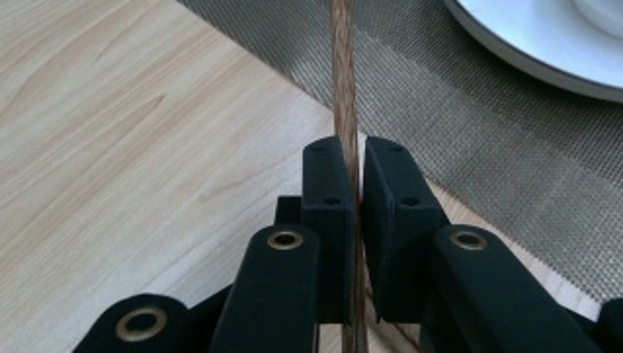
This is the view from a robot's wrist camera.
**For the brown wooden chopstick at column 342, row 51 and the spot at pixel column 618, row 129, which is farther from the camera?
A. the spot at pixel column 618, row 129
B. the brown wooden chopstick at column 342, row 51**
A

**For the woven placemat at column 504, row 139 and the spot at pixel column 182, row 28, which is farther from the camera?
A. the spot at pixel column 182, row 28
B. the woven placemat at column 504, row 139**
A

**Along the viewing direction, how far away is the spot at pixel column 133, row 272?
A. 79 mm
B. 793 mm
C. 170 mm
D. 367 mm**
C

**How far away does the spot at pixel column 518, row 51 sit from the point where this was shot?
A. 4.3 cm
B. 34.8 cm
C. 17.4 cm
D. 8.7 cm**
C

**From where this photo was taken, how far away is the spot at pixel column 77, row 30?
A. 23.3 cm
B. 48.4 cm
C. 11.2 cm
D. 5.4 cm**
A

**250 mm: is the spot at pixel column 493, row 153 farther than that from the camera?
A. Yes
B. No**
B

